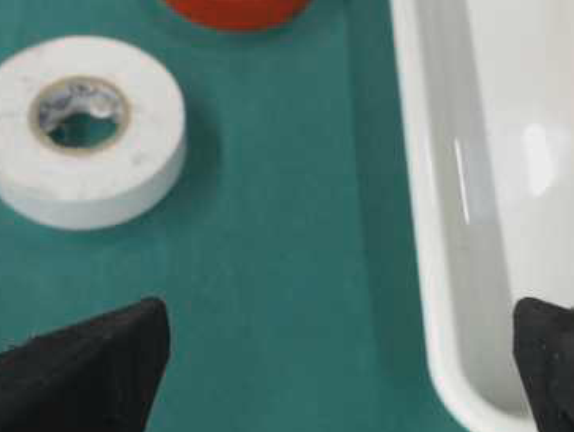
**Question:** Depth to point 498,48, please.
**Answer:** 43.1 cm

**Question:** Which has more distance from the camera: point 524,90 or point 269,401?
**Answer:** point 524,90

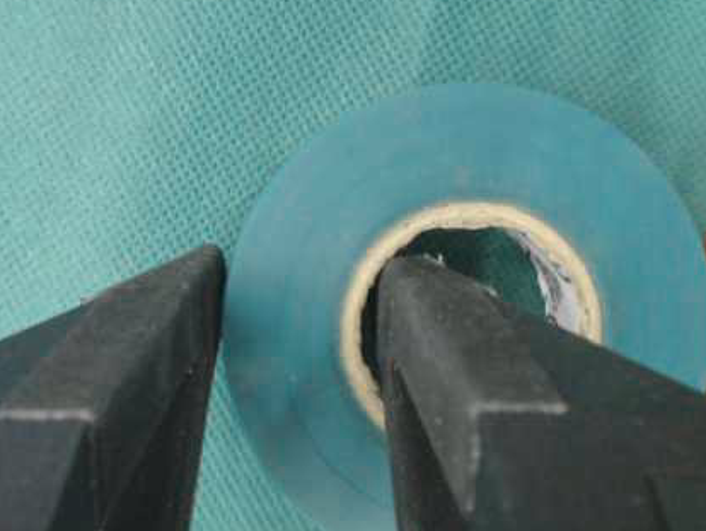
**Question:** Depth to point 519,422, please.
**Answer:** 8.8 cm

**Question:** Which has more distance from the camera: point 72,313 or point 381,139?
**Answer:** point 381,139

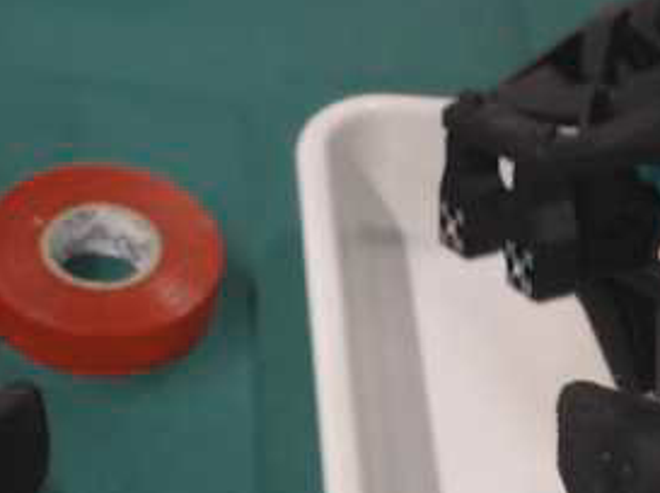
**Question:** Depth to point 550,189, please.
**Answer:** 35.4 cm

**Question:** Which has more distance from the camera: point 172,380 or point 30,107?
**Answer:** point 30,107

